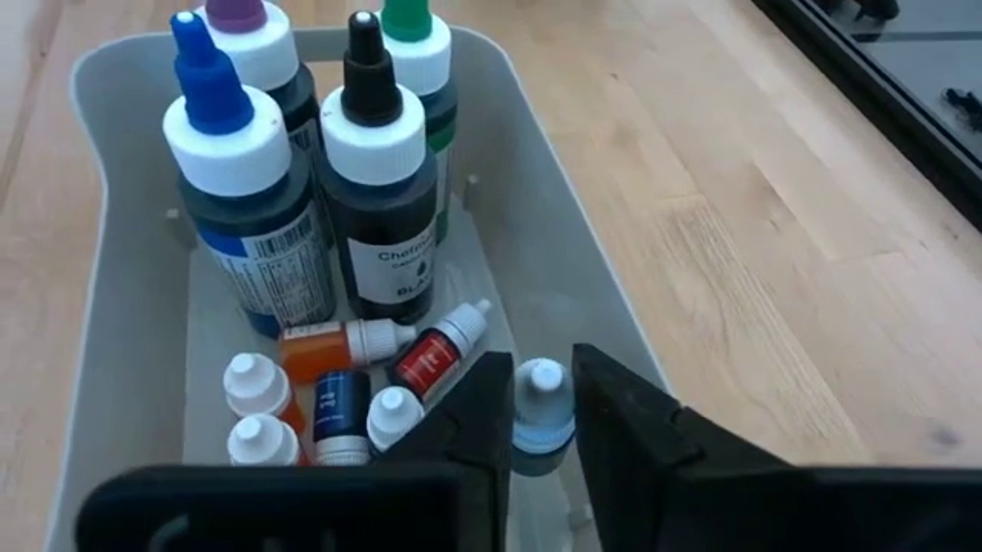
In this wrist-camera shot, is the bottle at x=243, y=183 to the right or the left of the pale grey tray at x=519, y=258? Left.
With respect to the camera, is the pale grey tray at x=519, y=258 moved farther or closer when it's brought to the bottle? Closer.
Is the gripper opening of 10 mm too narrow to fit around the bottle? Yep.
